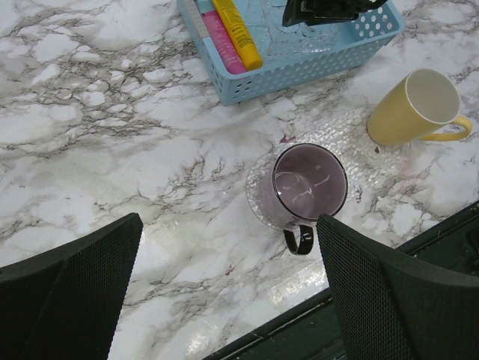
Which way should I jog the tool to line it up with the mauve cup, left or right? Tell me briefly. Answer: The mauve cup? right.
gripper has to go left to reach the cream mug? Yes or no? Answer: No
Would you say the basket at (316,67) is left or right of the gripper? Tell me briefly. Answer: Pretty sure it's right.
Horizontal alignment with the pink tube at (212,20) requires moving which way, left or right? Tell me briefly. Answer: Looks like left.
In the left-right direction, how far is the yellow tube at (242,39) from the fingers? Tell me briefly. Answer: 0.7 centimetres right.
